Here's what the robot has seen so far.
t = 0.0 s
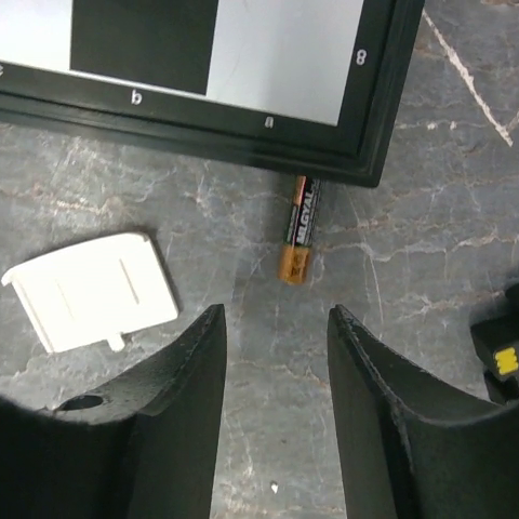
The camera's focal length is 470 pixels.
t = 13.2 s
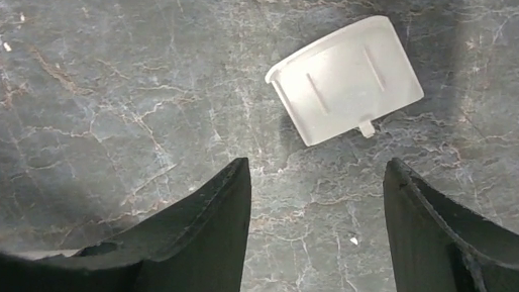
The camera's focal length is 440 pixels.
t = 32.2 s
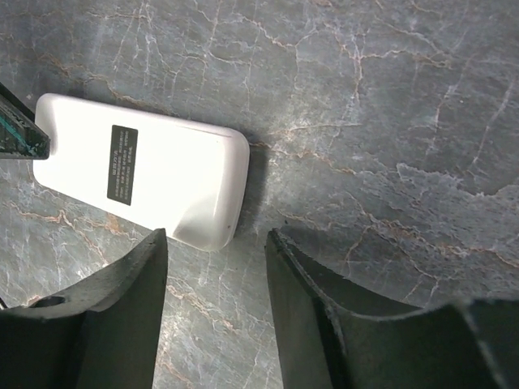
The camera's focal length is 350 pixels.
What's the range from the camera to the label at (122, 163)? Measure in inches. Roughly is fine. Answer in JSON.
{"estimate_in": 7}
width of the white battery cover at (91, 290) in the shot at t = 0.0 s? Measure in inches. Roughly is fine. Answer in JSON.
{"estimate_in": 2}
